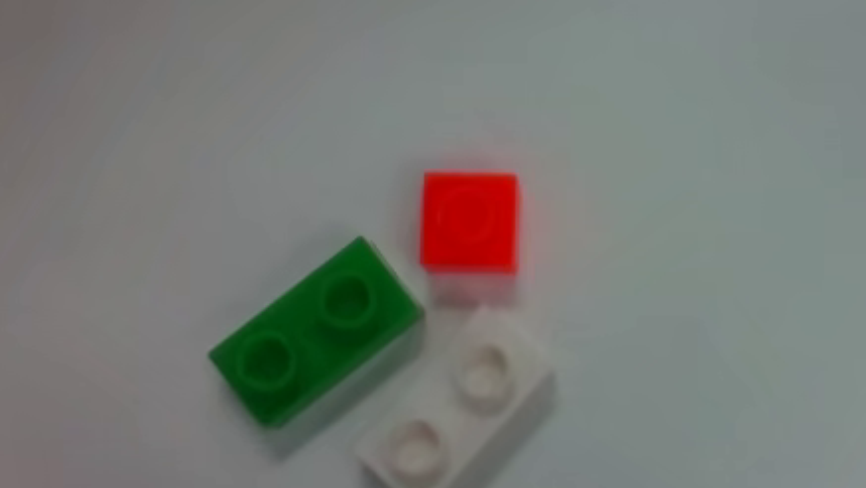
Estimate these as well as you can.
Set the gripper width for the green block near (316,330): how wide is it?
approximately 1.6 centimeters

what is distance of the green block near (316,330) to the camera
approximately 19.3 centimeters

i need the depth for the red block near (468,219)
approximately 19.5 centimeters

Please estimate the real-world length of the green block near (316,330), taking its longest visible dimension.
approximately 3.1 centimeters

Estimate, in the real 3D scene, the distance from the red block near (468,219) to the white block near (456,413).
approximately 3.1 centimeters

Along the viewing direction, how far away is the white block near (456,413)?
approximately 19.0 centimeters

